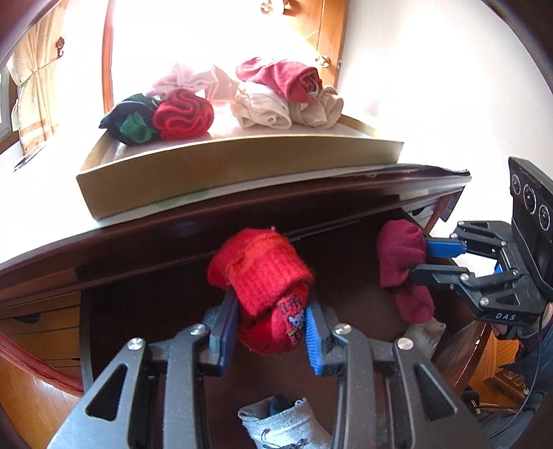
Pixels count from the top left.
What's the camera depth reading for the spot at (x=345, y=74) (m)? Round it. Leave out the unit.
0.70
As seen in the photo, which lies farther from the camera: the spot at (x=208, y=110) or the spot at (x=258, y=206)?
spot at (x=208, y=110)
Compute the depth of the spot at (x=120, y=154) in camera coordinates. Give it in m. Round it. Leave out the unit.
0.15
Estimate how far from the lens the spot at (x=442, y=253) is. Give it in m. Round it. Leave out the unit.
0.15
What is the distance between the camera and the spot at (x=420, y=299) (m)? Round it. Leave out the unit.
0.15
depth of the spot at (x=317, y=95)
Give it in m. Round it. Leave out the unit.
0.22
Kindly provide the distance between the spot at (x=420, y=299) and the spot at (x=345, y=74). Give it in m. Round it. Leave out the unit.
0.99
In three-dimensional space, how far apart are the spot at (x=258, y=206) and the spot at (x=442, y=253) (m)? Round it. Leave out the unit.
0.18
